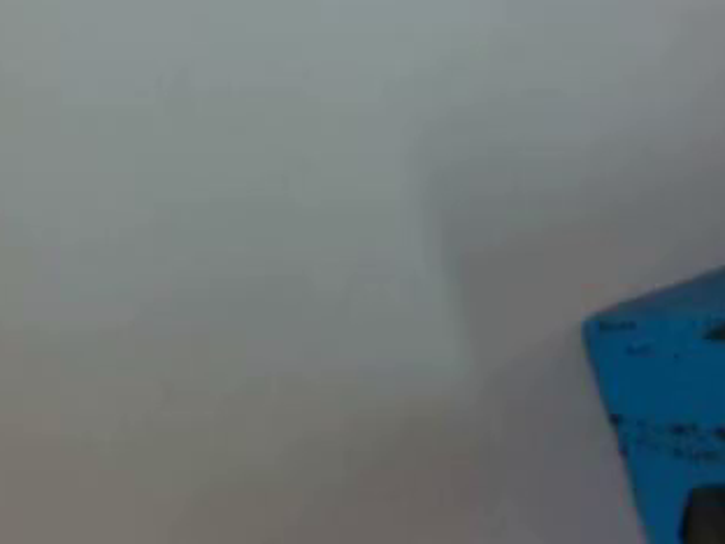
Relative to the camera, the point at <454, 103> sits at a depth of 16.1 cm.
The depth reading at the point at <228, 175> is 15.2 cm.
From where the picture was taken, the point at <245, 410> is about 15.1 cm away.
